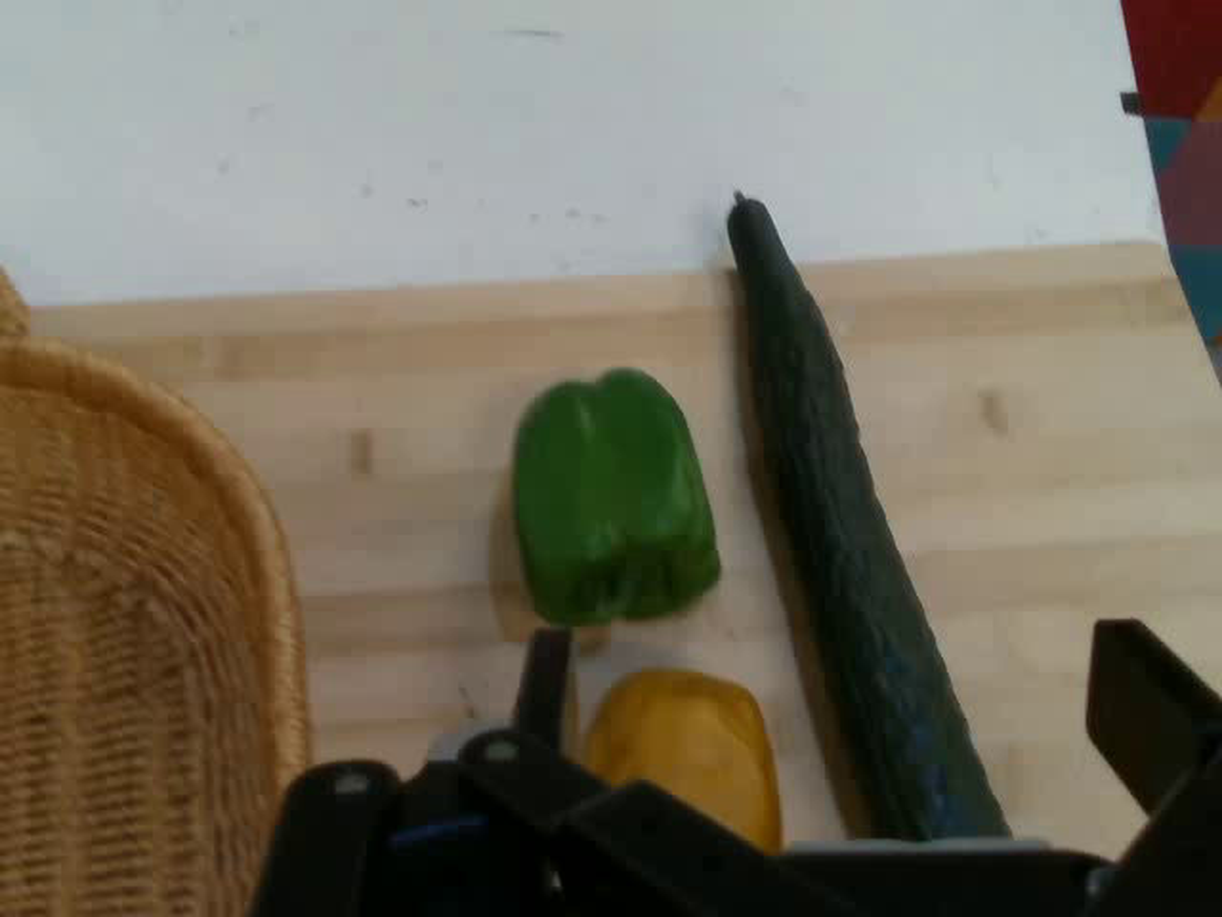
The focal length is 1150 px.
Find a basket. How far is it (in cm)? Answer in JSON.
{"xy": [155, 730], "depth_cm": 38.9}
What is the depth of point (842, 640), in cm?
38.4
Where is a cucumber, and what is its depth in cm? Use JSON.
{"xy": [919, 768], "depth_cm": 35.8}
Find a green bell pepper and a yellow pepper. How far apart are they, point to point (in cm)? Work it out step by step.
Green bell pepper: pixel (617, 539), depth ≈ 36.8 cm
Yellow pepper: pixel (676, 730), depth ≈ 34.9 cm
Difference in the image plane ≈ 5.9 cm
Depth difference = 36.8 - 34.9 = 1.9 cm
Total distance = √(difference in the image plane² + depth difference²) = √(5.9² + 1.9²) = 6.2 cm
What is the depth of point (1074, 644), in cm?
41.7
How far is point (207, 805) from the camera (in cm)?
37.6
